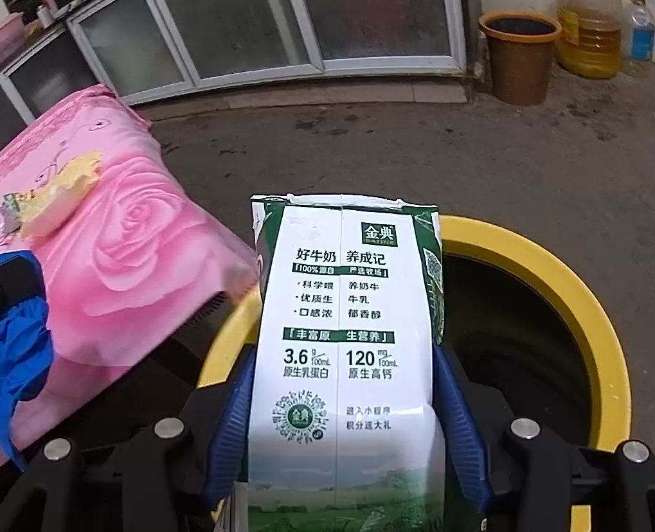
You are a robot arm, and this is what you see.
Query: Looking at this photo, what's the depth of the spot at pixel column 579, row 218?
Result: 0.798 m
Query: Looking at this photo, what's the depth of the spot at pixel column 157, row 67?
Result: 1.497 m
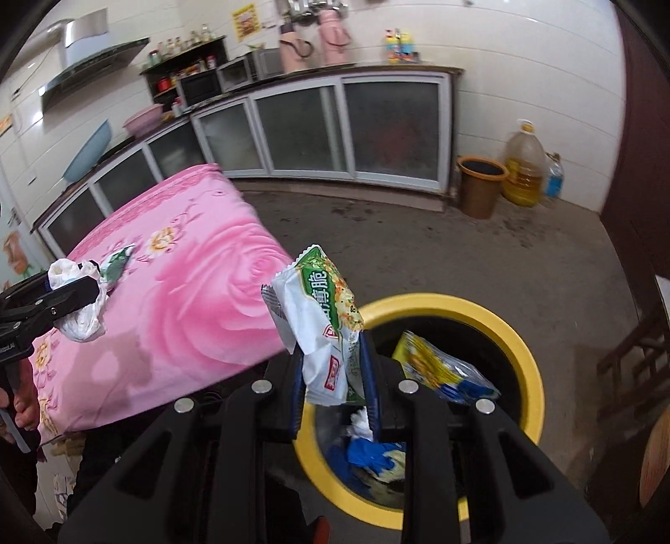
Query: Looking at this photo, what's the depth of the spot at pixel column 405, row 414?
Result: 0.070 m
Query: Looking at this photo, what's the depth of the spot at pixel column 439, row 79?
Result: 0.759 m
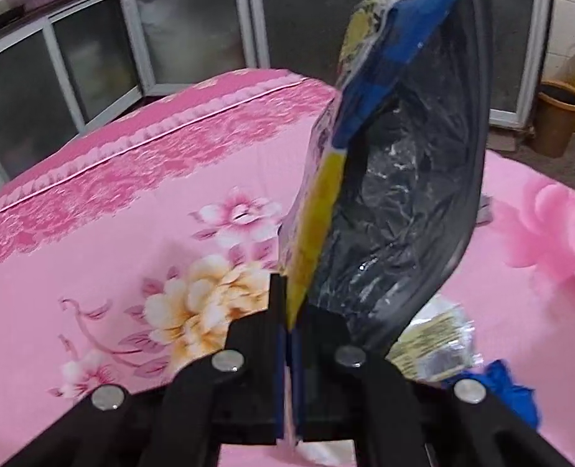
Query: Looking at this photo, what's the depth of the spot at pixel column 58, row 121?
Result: 1.308 m
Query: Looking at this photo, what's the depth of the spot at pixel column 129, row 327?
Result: 0.336 m
